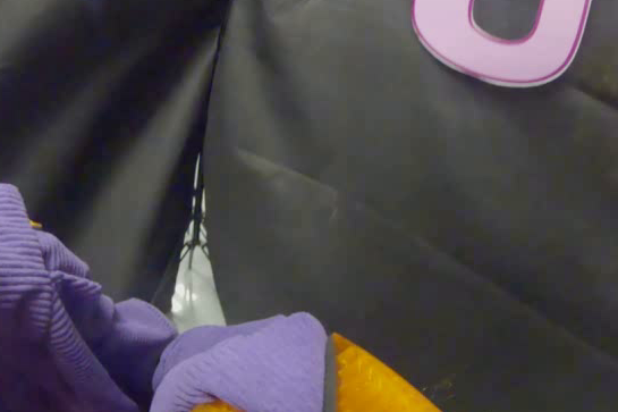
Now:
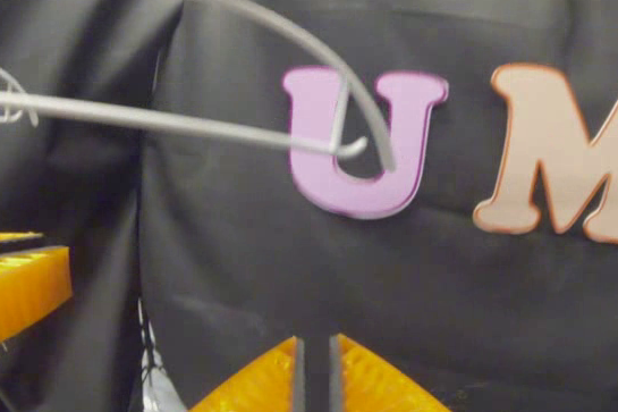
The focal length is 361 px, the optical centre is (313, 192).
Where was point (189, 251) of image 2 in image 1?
[270, 104]
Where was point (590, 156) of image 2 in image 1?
out of view
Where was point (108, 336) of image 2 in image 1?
[150, 200]
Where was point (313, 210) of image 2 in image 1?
[433, 68]
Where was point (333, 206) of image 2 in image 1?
[462, 64]
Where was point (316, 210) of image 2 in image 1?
[438, 68]
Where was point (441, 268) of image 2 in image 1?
[577, 170]
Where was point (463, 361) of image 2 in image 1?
[562, 299]
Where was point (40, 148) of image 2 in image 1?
out of view
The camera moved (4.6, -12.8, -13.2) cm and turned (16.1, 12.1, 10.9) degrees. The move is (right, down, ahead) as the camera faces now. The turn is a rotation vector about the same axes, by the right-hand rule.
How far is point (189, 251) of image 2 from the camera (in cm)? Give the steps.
In image 1: (270, 104)
Lens distortion: too large to triangulate
Estimated depth ≈ 81.1 cm
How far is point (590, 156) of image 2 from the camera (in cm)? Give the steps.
In image 1: out of view, so can't triangulate
Estimated depth ≈ 46.5 cm
